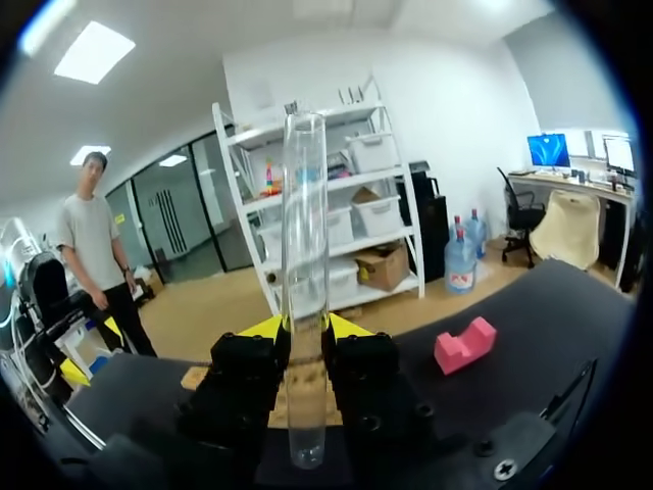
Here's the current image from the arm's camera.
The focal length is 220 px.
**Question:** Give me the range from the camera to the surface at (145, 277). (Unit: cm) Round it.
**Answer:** 293

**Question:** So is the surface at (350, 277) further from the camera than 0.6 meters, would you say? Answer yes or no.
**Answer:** yes

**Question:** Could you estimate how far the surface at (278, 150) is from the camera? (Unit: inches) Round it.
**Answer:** 68

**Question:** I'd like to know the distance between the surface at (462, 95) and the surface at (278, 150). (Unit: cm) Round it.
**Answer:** 201

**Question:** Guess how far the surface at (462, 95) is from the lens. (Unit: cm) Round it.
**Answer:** 145

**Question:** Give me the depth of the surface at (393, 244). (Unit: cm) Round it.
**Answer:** 158

